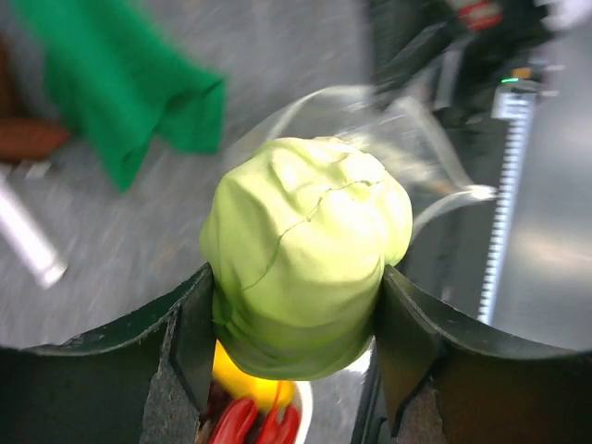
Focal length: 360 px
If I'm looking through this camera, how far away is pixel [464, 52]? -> ~0.495 m
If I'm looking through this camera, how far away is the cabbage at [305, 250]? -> ~0.111 m
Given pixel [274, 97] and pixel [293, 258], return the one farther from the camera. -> Pixel [274, 97]
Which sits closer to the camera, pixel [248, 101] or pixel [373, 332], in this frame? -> Pixel [373, 332]
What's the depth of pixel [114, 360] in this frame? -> ~0.061 m
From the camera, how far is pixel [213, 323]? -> ~0.128 m
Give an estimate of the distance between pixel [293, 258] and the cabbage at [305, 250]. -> ~0.004 m
